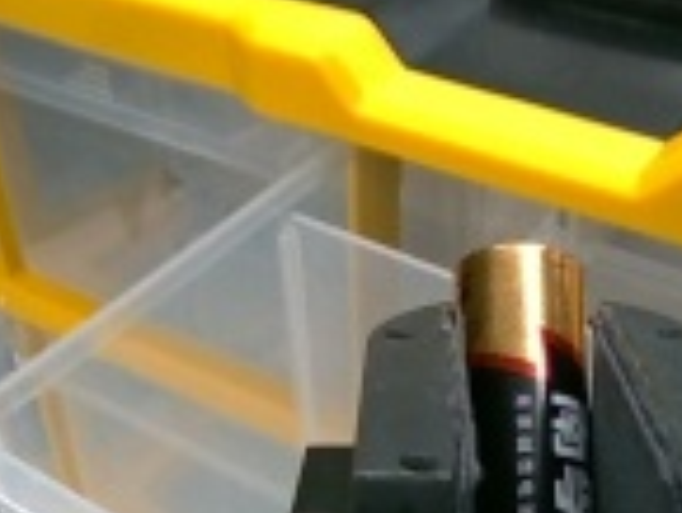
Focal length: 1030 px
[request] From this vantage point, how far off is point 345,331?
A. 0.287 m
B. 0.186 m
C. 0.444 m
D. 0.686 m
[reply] B
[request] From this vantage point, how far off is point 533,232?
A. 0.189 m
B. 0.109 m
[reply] A
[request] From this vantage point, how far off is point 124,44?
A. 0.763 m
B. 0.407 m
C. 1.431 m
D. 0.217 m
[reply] D
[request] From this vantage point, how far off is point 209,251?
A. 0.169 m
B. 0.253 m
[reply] A
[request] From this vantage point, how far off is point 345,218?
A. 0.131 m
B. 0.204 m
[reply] B
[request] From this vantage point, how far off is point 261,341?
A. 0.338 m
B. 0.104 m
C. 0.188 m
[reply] C
